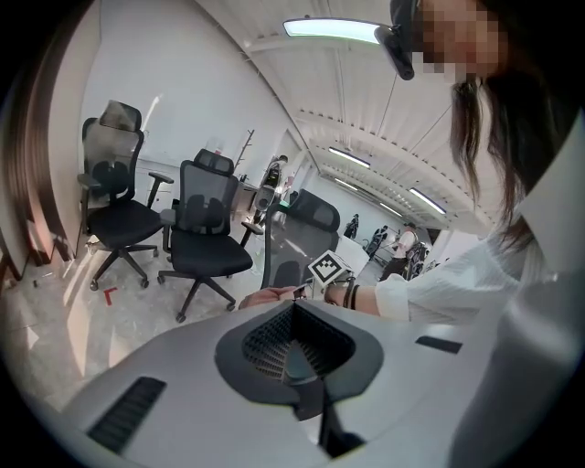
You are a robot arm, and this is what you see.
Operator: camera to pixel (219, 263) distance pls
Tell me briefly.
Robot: From where the picture was taken, pixel (219, 263) is about 30 in away.
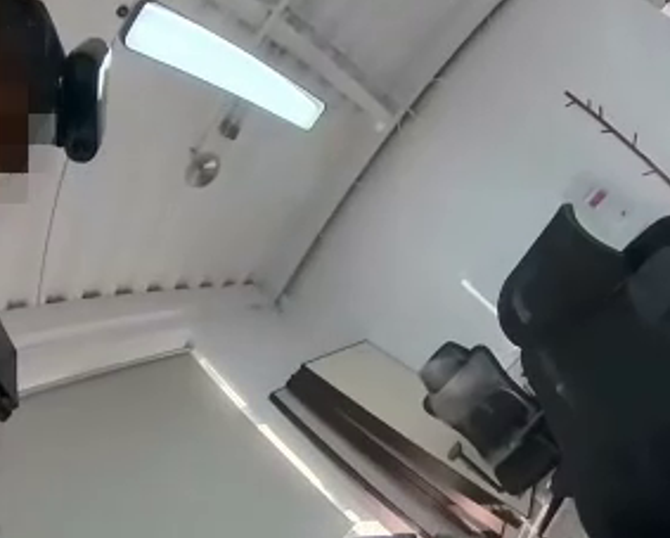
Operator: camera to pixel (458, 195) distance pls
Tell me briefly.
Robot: From where the picture was taken, pixel (458, 195) is about 110 in away.
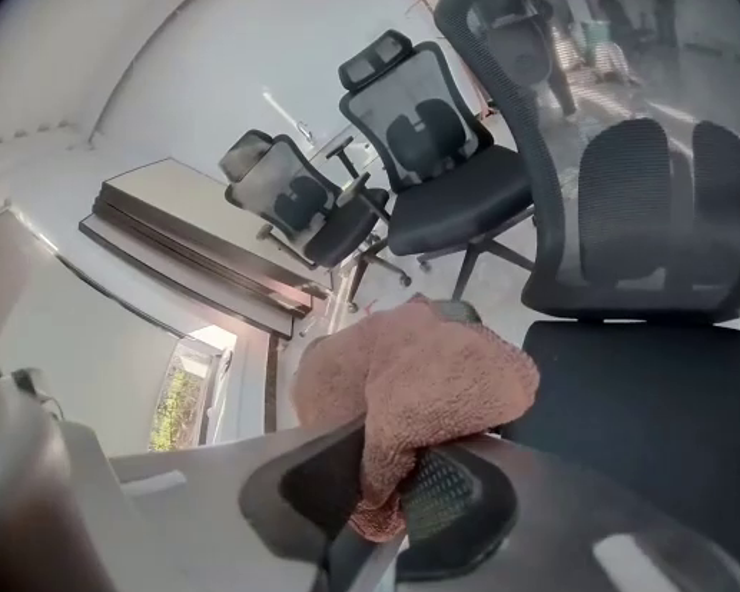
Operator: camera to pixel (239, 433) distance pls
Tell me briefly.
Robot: From where the picture was taken, pixel (239, 433) is about 45 in away.
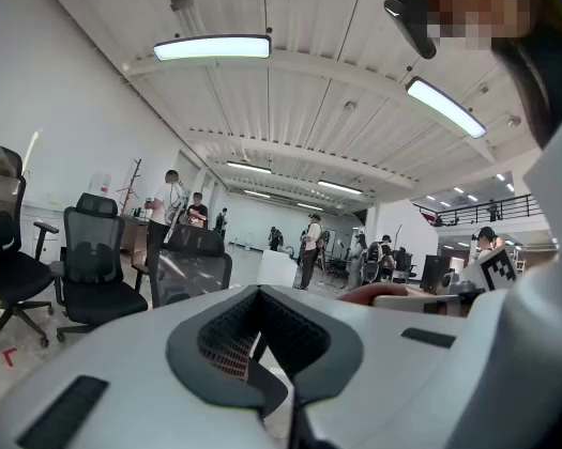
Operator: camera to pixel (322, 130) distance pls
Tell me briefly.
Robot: From where the picture was taken, pixel (322, 130) is about 99 in away.
